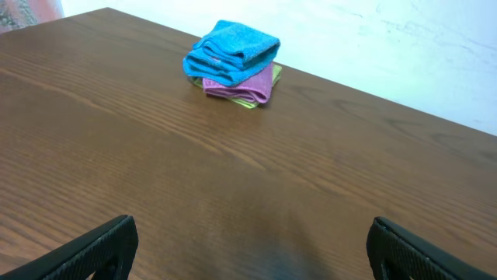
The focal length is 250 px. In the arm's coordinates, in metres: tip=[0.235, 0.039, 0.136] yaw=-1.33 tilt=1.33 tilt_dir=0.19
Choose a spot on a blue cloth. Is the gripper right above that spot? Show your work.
Blue cloth: pixel (235, 50)
Spot straight below the gripper: below the picture
Gap right in the picture ~ -0.011 m
Gap up in the picture ~ 0.330 m
Picture right, in the arm's axes = (cos(yaw), sin(yaw)) = (cos(-1.33), sin(-1.33)) = (0.238, -0.971)
Picture up, in the arm's axes = (-sin(yaw), cos(yaw)) = (0.971, 0.238)
Move = gap right * picture right + gap up * picture up = -0.011 * (0.238, -0.971) + 0.330 * (0.971, 0.238) = (0.318, 0.089) m
Target = tip + move = (0.235, 0.039) + (0.318, 0.089) = (0.553, 0.128) m
Length of the move = sqrt(0.318**2 + 0.089**2) = 0.330 m
Lined up (within 0.02 m)? 0.330 >= 0.02, so no
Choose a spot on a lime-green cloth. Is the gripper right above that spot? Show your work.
Lime-green cloth: pixel (251, 105)
Spot straight below the gripper: below the picture
Gap right in the picture ~ 0.032 m
Gap up in the picture ~ 0.310 m
Picture right, in the arm's axes = (cos(yaw), sin(yaw)) = (cos(-1.33), sin(-1.33)) = (0.238, -0.971)
Picture up, in the arm's axes = (-sin(yaw), cos(yaw)) = (0.971, 0.238)
Move = gap right * picture right + gap up * picture up = 0.032 * (0.238, -0.971) + 0.310 * (0.971, 0.238) = (0.309, 0.043) m
Target = tip + move = (0.235, 0.039) + (0.309, 0.043) = (0.544, 0.082) m
Length of the move = sqrt(0.309**2 + 0.043**2) = 0.312 m
Lined up (within 0.02 m)? 0.312 >= 0.02, so no
